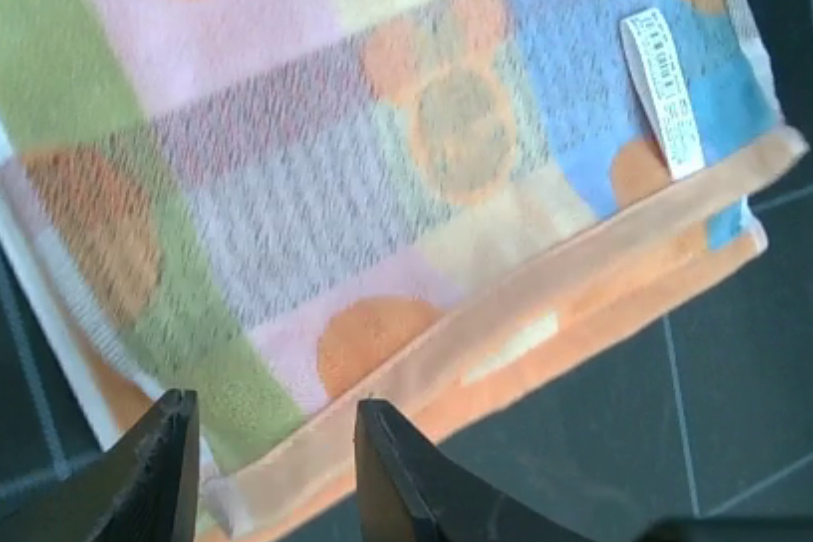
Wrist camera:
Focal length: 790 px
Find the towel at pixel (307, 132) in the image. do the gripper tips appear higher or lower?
lower
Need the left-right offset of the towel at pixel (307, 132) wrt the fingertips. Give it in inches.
right 0.3
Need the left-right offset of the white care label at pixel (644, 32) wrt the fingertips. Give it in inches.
right 4.7
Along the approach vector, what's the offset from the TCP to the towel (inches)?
3.7
